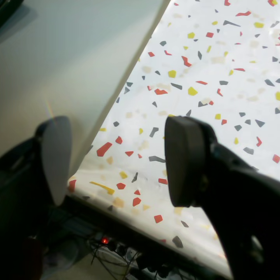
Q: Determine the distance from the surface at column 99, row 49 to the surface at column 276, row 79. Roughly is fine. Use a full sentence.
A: The real-world distance between the surface at column 99, row 49 and the surface at column 276, row 79 is approximately 24 centimeters.
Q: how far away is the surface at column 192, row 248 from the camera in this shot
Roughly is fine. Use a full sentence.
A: From the viewpoint of this photo, the surface at column 192, row 248 is 20 centimeters away.
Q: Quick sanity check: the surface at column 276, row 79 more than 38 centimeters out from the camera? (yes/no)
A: no
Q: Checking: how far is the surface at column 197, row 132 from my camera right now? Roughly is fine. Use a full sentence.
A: The surface at column 197, row 132 has a depth from the camera of 9 centimeters.
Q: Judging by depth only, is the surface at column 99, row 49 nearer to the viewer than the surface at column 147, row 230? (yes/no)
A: no
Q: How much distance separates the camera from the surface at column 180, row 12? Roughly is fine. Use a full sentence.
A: Looking through the camera, the surface at column 180, row 12 is about 33 centimeters away.
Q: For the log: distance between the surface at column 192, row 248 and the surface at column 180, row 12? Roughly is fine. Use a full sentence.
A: The direct distance between the surface at column 192, row 248 and the surface at column 180, row 12 works out to 33 centimeters.
